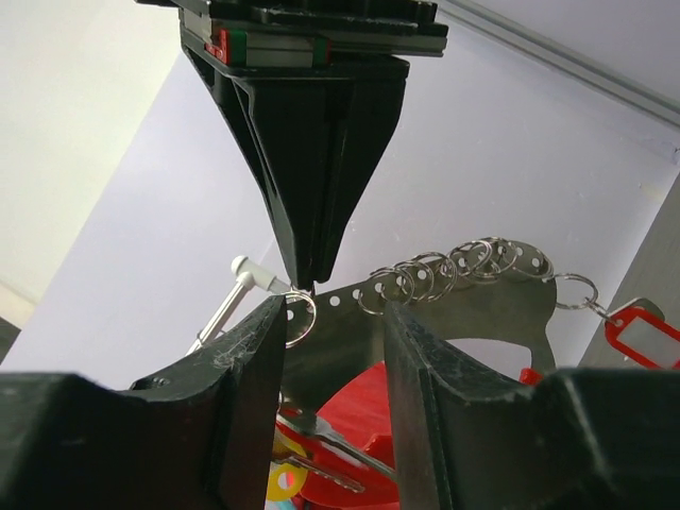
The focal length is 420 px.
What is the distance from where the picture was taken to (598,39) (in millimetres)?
677

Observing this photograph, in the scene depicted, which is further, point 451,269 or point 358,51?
point 451,269

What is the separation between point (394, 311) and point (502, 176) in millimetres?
712

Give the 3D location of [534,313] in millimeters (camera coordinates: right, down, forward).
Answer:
(84, 24, 178)

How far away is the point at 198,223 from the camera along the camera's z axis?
81.0 centimetres

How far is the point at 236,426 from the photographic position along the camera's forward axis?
0.259 ft

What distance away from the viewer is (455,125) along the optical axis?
0.77 metres

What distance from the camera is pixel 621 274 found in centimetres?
71.9

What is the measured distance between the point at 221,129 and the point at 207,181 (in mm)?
105

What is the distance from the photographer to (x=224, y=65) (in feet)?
0.35

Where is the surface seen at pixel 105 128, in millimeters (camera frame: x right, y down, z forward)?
(-497, -273, 873)

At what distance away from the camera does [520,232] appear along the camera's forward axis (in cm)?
75.1

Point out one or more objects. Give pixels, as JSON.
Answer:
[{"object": "keys", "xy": [336, 477]}, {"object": "red strap tag", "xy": [643, 332]}, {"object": "held ring", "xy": [301, 316]}]

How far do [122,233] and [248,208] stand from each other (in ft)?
0.85

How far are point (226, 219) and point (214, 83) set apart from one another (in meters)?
0.66

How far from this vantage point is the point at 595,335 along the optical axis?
2.279 feet

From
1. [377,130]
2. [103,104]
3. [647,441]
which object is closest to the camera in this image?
[647,441]

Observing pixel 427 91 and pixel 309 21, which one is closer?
pixel 309 21
